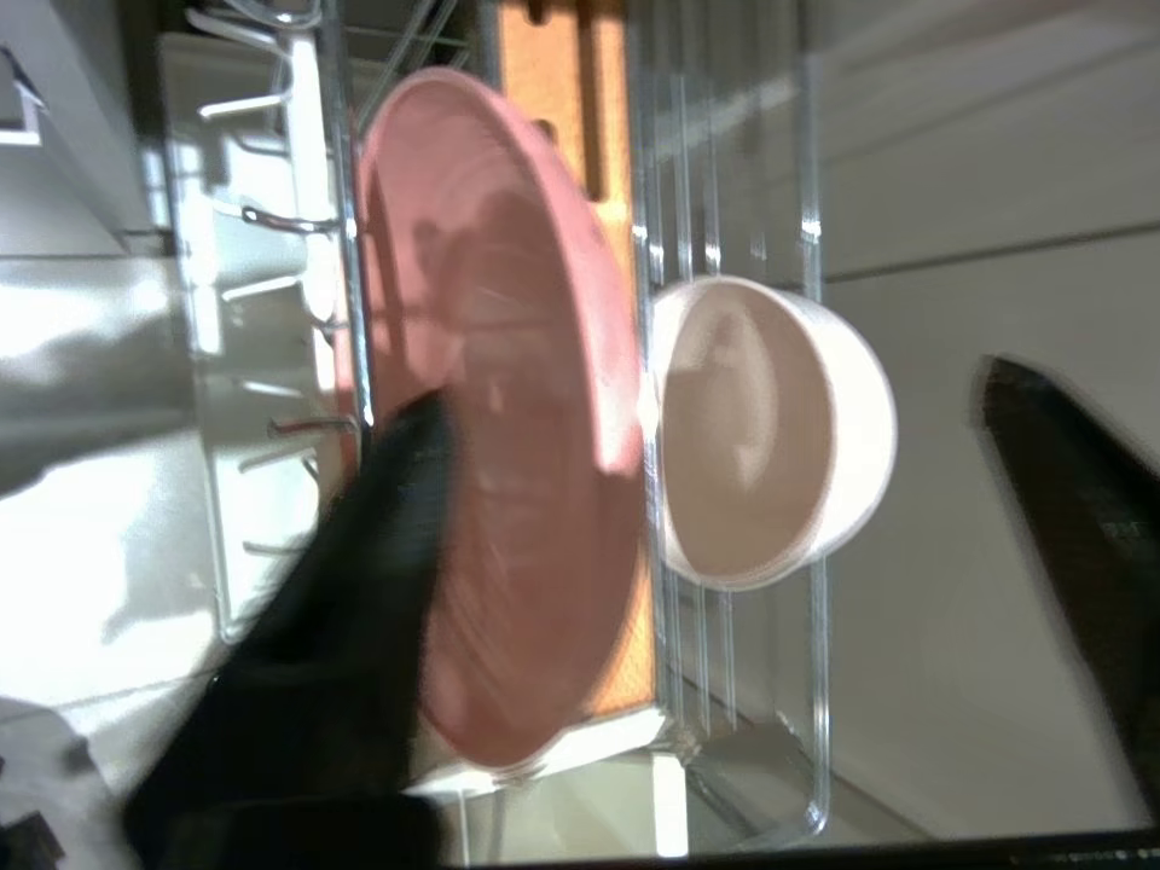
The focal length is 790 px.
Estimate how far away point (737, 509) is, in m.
0.307
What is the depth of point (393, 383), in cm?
29.7
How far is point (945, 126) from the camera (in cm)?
38.8
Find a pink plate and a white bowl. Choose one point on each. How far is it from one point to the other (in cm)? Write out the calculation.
Pink plate: at (460, 191), depth ~ 25.2 cm
White bowl: at (778, 427), depth ~ 30.4 cm
Offset in the image plane ~ 13.2 cm
Depth offset = 30.4 - 25.2 = 5.2 cm
Total distance = sqrt(offset in the image plane**2 + depth offset**2) = sqrt(13.2**2 + 5.2**2) = 14.2 cm
